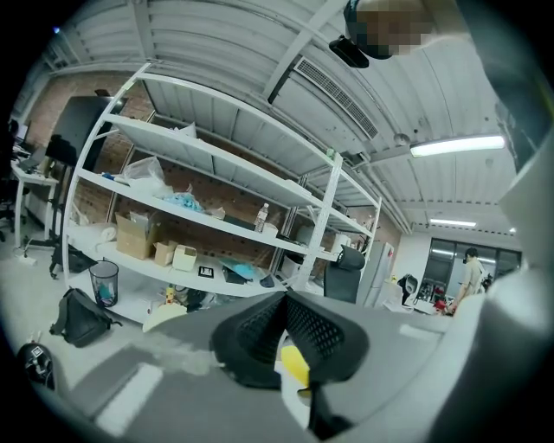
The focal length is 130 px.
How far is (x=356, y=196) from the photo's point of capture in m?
1.45

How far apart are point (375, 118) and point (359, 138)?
357 millimetres

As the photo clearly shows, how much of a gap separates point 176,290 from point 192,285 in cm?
51.5

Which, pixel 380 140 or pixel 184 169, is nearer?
pixel 184 169

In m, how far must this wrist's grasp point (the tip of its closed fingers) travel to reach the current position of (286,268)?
1.44

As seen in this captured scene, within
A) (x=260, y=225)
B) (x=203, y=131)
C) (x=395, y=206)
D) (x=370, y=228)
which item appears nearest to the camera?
(x=260, y=225)

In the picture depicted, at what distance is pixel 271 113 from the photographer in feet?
4.35

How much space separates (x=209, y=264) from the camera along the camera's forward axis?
0.99 metres

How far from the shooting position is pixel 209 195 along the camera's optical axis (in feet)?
3.96

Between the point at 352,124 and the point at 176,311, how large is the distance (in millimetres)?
2336

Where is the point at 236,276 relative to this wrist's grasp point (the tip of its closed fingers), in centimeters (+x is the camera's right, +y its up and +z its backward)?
(-31.7, -32.0, -76.3)

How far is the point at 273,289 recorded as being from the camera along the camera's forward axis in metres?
1.00

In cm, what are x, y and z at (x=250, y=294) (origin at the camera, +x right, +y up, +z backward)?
(-20.3, -48.7, -82.9)

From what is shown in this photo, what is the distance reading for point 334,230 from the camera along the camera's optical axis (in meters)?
1.91

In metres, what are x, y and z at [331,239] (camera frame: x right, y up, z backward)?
(0.793, -0.227, -1.910)

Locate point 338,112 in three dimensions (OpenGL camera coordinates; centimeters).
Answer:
(64.7, 124.9, -112.3)

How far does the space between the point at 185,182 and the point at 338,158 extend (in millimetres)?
1477

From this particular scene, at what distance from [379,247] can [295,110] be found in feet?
7.61

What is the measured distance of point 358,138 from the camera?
1.31 m

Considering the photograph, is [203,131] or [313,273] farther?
[313,273]

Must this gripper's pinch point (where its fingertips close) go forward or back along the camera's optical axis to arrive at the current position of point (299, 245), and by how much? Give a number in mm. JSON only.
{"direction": "forward", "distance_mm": 954}

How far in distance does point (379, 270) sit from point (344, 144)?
78.58 inches

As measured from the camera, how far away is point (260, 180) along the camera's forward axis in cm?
95.7

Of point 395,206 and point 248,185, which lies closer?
point 248,185

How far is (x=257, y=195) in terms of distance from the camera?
135.2cm

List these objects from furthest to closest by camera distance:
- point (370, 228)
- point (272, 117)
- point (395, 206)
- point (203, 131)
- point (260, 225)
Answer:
point (395, 206)
point (370, 228)
point (272, 117)
point (203, 131)
point (260, 225)

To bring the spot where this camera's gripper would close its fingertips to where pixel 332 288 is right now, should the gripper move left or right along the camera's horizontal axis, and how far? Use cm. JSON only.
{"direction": "right", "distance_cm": 33.8}
